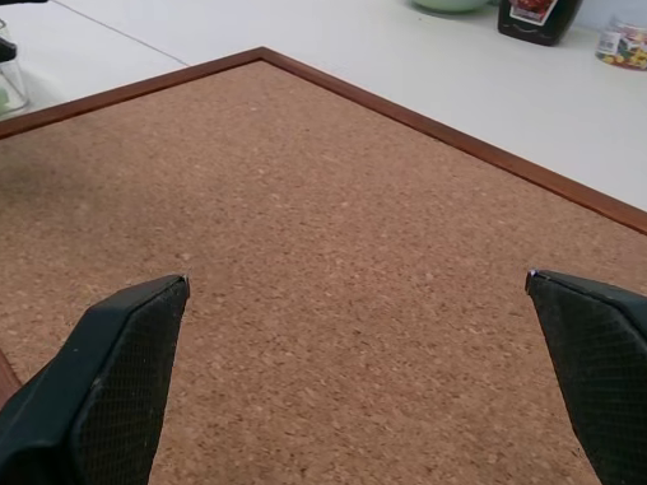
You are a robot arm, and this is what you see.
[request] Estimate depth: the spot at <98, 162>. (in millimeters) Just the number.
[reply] 275
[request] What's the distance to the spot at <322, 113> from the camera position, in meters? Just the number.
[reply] 0.338
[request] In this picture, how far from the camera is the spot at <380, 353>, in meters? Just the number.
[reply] 0.188
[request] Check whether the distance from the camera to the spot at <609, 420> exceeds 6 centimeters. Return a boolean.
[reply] true
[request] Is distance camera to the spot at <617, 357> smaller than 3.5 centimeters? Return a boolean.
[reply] false
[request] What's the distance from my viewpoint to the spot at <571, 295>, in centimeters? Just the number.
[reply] 8.7
